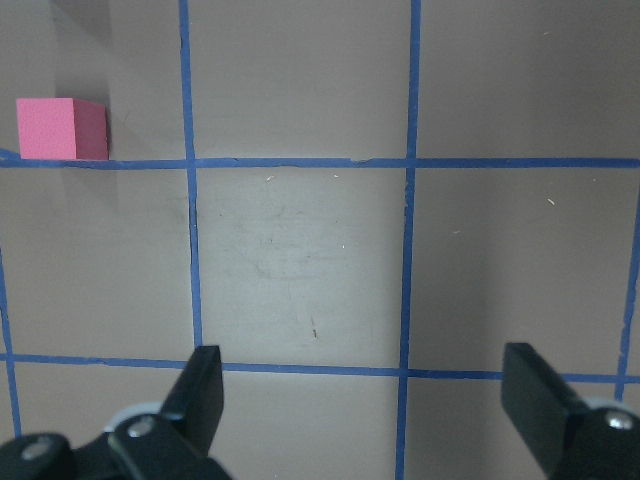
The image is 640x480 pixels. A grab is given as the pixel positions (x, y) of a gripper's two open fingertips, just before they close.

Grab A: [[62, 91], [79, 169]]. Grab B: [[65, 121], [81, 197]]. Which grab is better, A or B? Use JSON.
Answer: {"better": "A", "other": "finger_hits_object"}

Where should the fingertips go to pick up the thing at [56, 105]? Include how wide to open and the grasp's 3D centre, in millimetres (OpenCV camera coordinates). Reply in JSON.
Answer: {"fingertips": [[41, 94], [90, 167]], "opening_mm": 90, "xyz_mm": [-277, -113, 492]}

